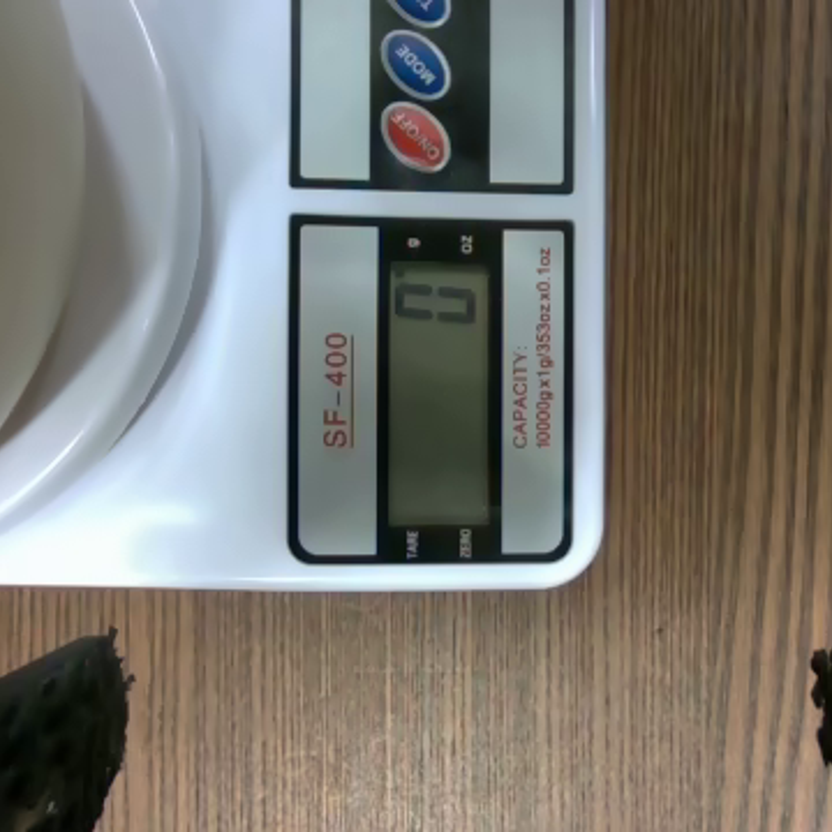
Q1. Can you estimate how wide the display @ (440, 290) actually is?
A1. 0.8 inches.

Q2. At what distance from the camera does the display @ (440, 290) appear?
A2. 5.8 inches.

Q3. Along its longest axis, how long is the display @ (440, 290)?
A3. 2.0 inches.

